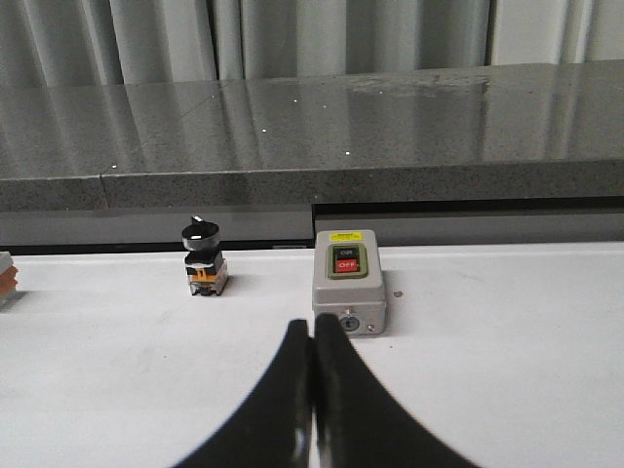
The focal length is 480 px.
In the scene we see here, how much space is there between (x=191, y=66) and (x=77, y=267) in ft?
2.19

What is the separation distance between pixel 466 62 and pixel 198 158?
737mm

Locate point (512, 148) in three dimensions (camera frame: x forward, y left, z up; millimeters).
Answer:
(509, -214, 78)

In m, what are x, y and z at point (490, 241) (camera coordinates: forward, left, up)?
(0.521, -0.197, -0.020)

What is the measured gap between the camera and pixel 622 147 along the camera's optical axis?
488mm

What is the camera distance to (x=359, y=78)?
0.99 m

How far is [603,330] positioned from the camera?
385mm

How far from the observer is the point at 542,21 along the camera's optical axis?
0.99m

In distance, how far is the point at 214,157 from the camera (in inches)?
21.45

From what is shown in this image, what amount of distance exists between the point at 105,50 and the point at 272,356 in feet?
3.12

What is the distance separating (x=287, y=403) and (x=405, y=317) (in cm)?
35.3

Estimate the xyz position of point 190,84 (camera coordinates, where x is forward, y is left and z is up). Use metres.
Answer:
(1.027, 0.252, 0.295)

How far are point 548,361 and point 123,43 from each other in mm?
1036

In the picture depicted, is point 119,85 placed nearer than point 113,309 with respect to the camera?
No

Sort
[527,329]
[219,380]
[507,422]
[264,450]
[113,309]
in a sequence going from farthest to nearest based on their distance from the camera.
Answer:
[113,309], [527,329], [219,380], [507,422], [264,450]

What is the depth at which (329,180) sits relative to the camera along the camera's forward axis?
0.49 m

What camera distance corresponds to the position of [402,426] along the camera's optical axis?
2.73 inches

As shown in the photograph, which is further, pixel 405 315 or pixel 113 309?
pixel 113 309

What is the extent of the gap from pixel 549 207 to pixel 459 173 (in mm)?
109

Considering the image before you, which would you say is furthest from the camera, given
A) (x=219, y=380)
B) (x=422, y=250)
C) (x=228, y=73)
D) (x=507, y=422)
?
(x=228, y=73)

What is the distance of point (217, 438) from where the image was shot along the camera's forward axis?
0.07m

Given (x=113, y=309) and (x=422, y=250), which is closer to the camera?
(x=113, y=309)

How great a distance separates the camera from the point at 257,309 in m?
0.44
